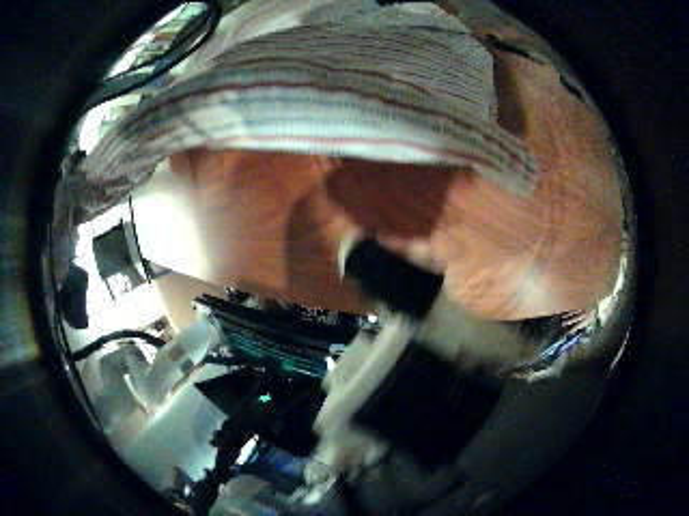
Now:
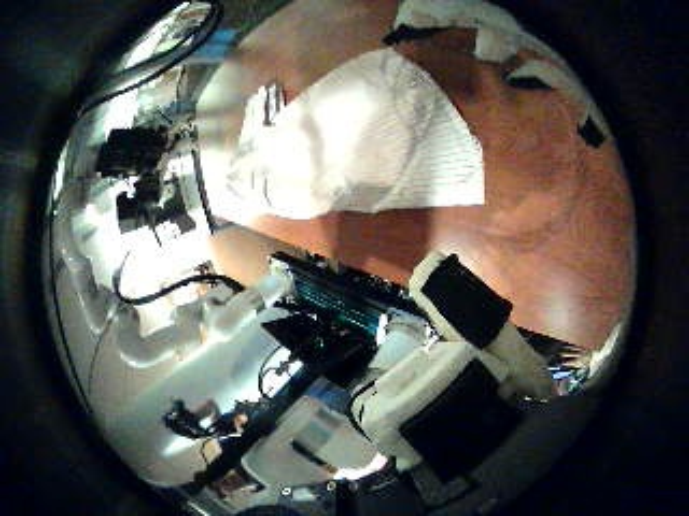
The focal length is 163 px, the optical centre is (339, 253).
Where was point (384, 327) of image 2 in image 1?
[336, 372]
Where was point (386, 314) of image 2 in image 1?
[331, 355]
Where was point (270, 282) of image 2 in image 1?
[196, 332]
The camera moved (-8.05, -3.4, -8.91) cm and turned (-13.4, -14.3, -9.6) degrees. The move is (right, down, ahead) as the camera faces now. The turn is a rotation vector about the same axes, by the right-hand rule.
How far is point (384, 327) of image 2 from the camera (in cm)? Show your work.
Match in image 1: (336, 372)
Lens distortion: too large to triangulate
Estimated depth: about 38.4 cm
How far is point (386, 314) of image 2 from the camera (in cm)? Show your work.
Match in image 1: (331, 355)
Lens distortion: too large to triangulate
Estimated depth: about 36.7 cm
